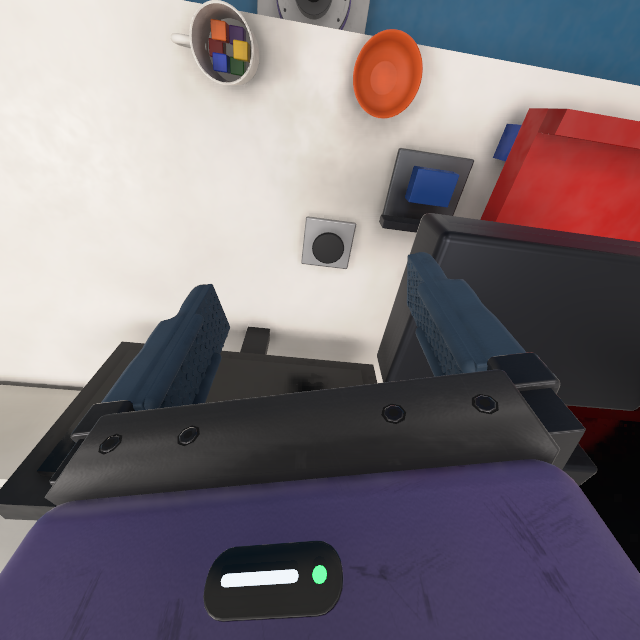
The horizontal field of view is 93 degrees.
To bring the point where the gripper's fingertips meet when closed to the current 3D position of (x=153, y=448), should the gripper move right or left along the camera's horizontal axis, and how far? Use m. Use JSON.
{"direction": "left", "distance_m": 0.031}

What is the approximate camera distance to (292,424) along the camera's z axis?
0.203ft

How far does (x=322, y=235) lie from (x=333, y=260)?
6.2 centimetres

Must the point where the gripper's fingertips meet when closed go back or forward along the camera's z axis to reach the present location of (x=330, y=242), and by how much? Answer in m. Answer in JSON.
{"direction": "forward", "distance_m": 0.488}

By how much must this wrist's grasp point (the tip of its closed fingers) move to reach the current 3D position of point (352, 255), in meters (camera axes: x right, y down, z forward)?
(0.079, -0.136, 0.544)

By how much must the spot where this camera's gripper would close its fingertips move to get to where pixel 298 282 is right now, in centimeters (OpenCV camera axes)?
(-4.9, -7.9, 58.4)

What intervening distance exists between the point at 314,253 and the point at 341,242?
0.063 metres

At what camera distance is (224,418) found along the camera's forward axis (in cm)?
6.6

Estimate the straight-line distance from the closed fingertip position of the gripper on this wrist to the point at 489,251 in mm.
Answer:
125

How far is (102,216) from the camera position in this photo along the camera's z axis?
640 millimetres

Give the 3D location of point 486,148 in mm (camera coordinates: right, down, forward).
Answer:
(318, -328, 573)

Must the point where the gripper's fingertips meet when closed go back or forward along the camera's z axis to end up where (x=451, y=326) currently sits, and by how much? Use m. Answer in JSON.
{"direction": "back", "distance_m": 0.058}

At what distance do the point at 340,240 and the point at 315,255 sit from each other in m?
0.063

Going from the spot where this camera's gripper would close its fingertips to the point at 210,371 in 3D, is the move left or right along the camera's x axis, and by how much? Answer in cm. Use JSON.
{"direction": "left", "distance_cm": 4.3}

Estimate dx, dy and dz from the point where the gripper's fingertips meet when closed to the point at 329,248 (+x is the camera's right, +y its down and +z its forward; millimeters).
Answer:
(24, -141, 496)

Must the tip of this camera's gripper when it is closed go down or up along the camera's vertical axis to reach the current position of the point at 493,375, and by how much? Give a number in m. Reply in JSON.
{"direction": "down", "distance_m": 0.025}

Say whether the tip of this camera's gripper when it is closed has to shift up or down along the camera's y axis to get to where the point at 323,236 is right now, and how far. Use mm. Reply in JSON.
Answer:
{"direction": "up", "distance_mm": 163}

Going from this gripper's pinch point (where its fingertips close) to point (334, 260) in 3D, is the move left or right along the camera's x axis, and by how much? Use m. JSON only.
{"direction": "right", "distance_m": 0.036}

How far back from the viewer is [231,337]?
2.740ft

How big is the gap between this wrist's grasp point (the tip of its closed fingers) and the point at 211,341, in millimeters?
54
